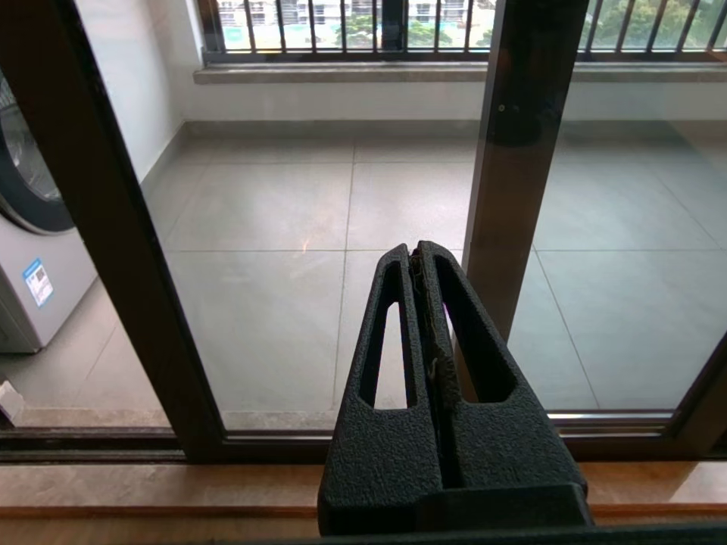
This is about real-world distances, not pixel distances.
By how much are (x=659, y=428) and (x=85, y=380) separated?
1.247 meters

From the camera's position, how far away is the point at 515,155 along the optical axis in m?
0.514

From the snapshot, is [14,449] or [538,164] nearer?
[538,164]

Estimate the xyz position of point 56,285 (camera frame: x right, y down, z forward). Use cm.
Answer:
(-75.2, 3.3, 118.8)

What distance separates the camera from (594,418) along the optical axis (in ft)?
2.685

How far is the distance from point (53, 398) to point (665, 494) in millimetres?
1286

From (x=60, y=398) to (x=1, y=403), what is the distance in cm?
15.2

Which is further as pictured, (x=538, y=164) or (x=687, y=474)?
(x=687, y=474)

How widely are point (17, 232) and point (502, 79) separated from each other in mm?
1062

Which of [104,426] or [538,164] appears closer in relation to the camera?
[538,164]

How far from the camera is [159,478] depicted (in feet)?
3.042

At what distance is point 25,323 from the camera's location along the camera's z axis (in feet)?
3.688

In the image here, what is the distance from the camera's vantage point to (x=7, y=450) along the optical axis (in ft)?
3.206

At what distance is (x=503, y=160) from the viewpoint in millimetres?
520

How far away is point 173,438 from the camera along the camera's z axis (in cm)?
95.8

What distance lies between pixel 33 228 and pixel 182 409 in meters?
0.604

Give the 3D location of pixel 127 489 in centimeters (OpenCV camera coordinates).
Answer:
(-44.9, 41.2, 91.6)

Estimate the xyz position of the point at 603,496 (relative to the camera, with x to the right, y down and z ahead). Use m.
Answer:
(0.418, 0.391, 0.824)

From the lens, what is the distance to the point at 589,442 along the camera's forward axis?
0.829 meters

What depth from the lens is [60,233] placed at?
1.187 m

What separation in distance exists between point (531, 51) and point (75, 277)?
123.1cm
